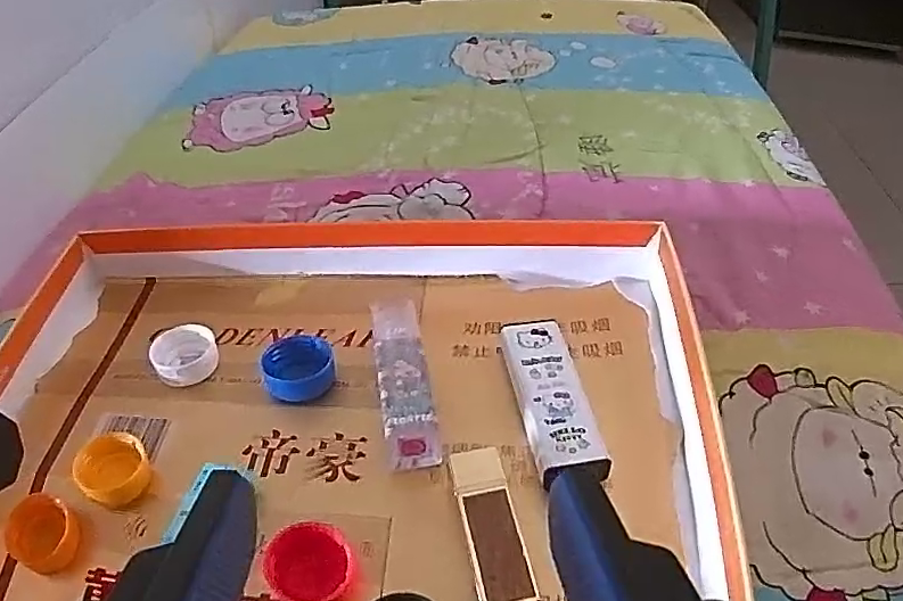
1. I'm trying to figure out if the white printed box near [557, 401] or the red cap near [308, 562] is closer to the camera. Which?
The red cap
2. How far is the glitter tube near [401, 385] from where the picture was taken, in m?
0.257 metres
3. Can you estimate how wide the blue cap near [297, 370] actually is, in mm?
32 millimetres
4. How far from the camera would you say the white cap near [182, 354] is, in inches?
11.8 inches
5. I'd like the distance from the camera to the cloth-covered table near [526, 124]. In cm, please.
45.6 centimetres
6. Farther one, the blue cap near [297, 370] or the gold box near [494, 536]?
The blue cap
